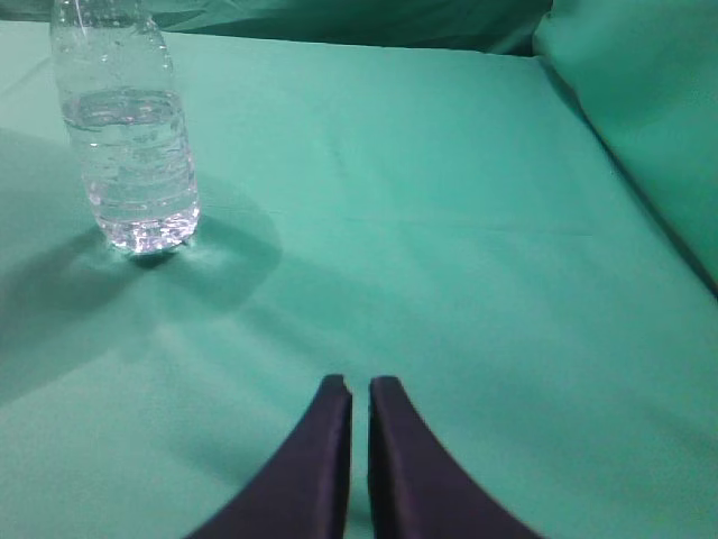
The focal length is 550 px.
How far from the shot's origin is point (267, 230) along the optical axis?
364mm

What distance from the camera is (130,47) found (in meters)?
0.27

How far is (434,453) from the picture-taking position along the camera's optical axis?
0.278 feet

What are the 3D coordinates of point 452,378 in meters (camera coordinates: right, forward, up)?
(0.045, 0.275, -0.065)

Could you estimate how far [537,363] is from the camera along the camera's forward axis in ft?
0.93

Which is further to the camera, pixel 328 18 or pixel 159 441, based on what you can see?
pixel 328 18

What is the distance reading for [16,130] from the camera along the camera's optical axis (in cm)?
45.6

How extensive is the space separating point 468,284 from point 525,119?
23.8cm

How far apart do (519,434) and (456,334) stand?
0.207 ft

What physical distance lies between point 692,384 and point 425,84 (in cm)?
37.7

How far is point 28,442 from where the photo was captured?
243 mm

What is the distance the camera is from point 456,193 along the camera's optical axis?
15.94 inches

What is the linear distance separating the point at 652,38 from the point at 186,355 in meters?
0.39

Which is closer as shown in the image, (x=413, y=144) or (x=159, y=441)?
(x=159, y=441)

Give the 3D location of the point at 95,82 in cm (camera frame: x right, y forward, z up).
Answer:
(-12.6, 26.4, 7.9)

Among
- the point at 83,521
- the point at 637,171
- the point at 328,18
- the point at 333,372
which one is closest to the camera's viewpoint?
the point at 83,521

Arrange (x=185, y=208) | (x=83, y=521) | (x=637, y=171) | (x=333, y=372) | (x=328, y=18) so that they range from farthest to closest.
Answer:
(x=328, y=18), (x=637, y=171), (x=185, y=208), (x=333, y=372), (x=83, y=521)

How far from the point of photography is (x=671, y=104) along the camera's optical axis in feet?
1.27

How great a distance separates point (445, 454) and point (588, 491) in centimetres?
18.3

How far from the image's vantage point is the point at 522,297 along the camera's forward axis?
322 millimetres

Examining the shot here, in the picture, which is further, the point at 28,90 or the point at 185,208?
the point at 28,90

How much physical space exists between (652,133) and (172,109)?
1.086ft

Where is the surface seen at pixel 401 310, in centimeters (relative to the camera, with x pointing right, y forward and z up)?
(2.2, 31.1, -3.5)
